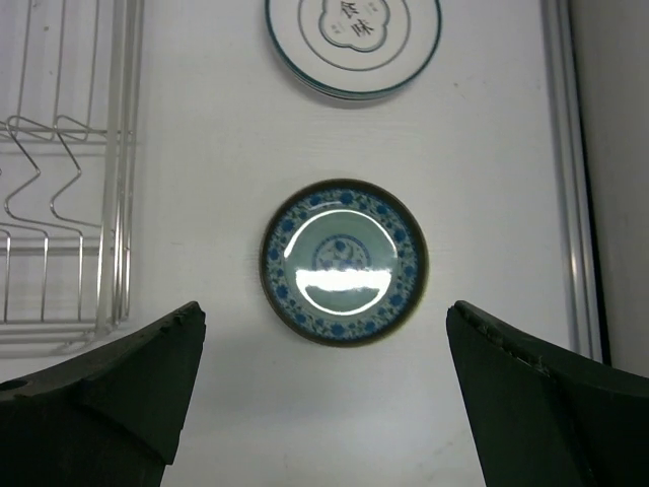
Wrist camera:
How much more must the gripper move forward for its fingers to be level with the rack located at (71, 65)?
about 31.1 centimeters
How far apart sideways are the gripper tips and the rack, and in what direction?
24.9 centimeters left
